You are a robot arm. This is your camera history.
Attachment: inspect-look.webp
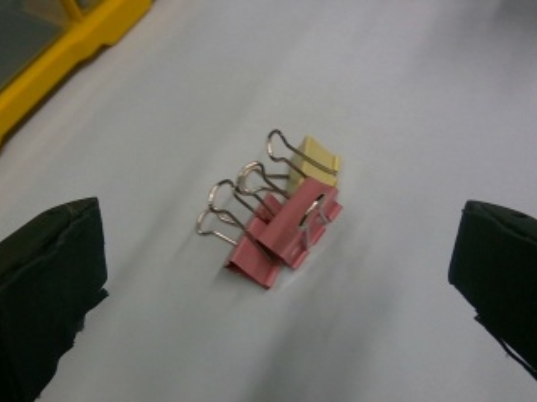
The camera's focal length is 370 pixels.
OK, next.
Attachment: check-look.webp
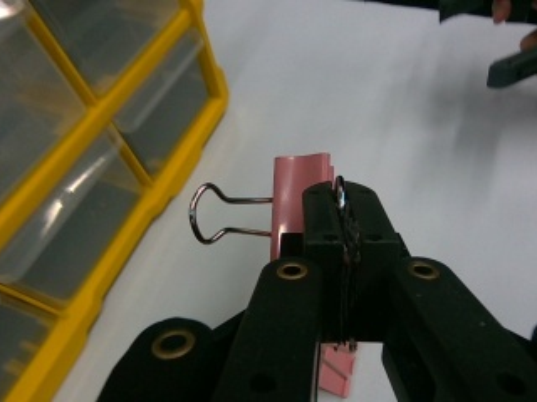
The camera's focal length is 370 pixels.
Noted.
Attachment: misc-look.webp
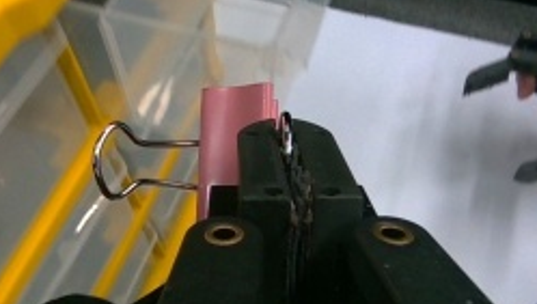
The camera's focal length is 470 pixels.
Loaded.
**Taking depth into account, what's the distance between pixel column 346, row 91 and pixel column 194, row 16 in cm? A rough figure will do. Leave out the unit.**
29

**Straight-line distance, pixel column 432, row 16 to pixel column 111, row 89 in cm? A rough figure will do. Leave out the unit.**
135

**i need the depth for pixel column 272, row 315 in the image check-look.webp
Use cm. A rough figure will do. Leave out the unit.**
6

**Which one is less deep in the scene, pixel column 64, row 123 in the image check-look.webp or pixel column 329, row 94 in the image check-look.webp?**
pixel column 64, row 123 in the image check-look.webp

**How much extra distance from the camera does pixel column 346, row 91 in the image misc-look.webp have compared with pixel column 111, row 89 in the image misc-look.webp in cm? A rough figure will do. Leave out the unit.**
32

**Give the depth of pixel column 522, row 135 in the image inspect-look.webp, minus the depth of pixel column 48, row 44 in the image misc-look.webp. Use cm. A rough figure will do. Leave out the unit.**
6

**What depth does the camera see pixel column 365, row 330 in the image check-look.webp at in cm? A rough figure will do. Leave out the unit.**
8

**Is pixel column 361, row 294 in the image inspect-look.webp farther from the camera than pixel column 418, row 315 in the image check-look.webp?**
Yes

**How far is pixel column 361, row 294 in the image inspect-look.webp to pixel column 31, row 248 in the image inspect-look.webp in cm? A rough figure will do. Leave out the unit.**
16

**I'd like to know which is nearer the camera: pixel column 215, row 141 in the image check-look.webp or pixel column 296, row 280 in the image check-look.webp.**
pixel column 296, row 280 in the image check-look.webp

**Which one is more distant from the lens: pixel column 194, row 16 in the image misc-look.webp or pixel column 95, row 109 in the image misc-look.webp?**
pixel column 194, row 16 in the image misc-look.webp

